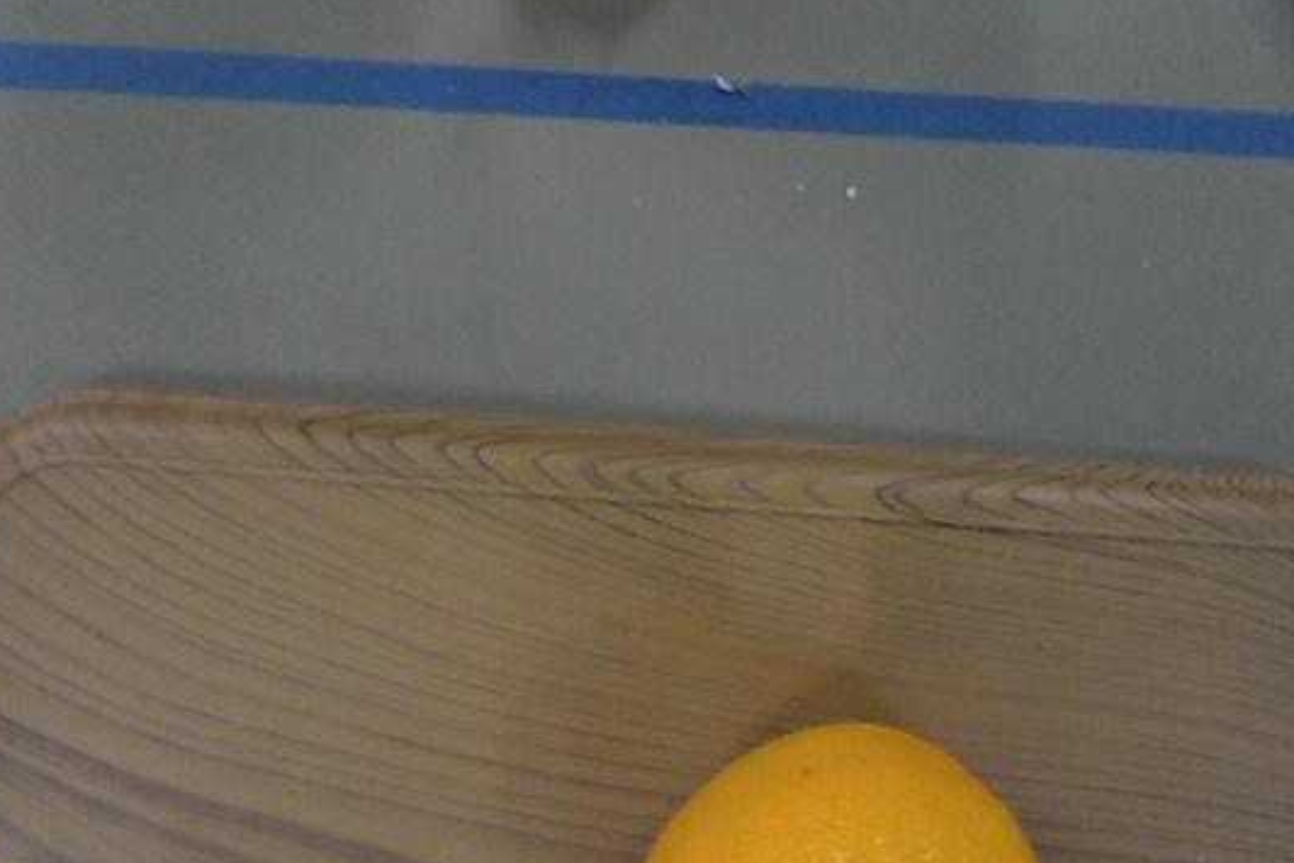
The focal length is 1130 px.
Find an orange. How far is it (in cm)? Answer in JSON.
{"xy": [842, 837], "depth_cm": 18.3}
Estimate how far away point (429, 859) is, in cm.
22.0
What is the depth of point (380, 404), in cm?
23.8
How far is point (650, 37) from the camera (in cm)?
24.3
